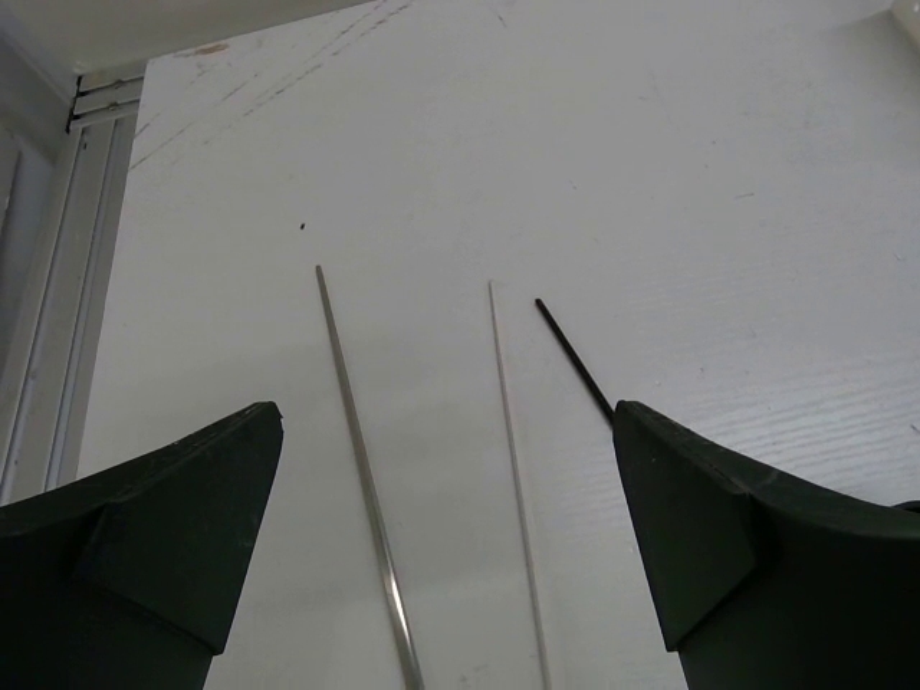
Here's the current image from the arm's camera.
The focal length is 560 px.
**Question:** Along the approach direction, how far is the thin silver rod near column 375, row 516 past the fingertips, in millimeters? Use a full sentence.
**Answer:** In the gripper's forward direction, the gap from the tips to the thin silver rod near column 375, row 516 measures 27mm.

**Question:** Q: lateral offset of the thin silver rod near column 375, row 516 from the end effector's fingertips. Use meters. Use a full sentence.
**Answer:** The horizontal offset in the image from the tool tip to the thin silver rod near column 375, row 516 is 0.036m to the left.

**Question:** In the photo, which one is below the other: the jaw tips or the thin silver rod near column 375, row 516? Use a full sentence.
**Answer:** The thin silver rod near column 375, row 516 appears below the jaw tips in the photo.

